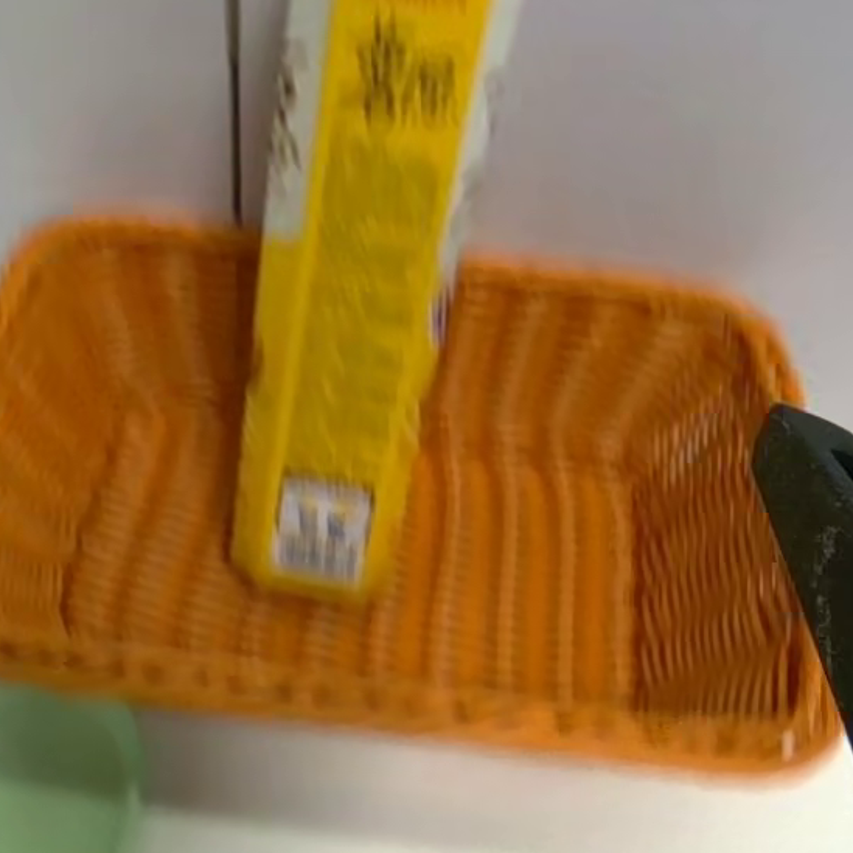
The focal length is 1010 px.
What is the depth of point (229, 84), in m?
0.365
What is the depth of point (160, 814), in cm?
35.8
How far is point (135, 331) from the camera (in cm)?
43.0
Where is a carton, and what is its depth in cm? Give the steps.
Position in the image: (367, 275)
Edges: (261, 231), (453, 266)
Size in the image = √((453 − 261)² + (266 − 231)²) = 195 px
Actual size ≈ 5.8 cm
Distance from the camera = focal length × actual size ÷ size in the image = 1010 × 5.8 ÷ 195 = 30.0 cm
